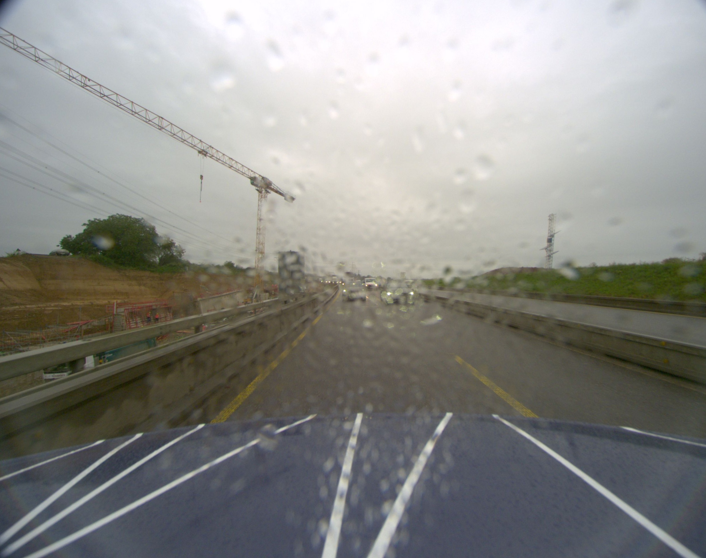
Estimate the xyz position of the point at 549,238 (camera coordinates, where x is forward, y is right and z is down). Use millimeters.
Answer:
(42505, 32336, -6550)

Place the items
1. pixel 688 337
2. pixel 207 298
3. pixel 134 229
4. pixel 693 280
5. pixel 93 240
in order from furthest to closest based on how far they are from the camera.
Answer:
pixel 93 240
pixel 134 229
pixel 207 298
pixel 693 280
pixel 688 337

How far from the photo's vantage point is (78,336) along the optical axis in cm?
3711

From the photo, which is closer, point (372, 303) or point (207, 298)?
point (372, 303)

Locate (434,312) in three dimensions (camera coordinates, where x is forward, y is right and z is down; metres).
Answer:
(12.43, 3.90, 1.61)

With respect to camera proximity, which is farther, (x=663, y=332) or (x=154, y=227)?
(x=154, y=227)

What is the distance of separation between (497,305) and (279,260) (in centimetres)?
1213

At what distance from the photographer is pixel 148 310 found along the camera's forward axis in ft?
153

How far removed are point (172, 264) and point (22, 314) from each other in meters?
35.9

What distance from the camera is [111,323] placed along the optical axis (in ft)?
138

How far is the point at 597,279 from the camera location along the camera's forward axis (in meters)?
21.7

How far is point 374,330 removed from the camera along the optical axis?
28.1ft

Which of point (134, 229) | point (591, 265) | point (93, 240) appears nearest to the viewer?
point (591, 265)

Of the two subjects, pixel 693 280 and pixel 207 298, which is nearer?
pixel 693 280

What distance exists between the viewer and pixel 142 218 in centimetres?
7625

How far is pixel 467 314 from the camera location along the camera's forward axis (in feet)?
35.6

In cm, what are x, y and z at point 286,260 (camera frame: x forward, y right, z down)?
(1273, -312, -87)

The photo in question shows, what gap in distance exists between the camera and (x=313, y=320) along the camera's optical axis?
11.3 m

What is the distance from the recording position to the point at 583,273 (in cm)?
2429

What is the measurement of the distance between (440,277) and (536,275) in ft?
114

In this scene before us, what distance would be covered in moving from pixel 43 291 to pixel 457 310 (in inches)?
2911

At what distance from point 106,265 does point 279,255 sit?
76973 mm

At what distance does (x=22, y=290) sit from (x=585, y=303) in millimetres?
77741
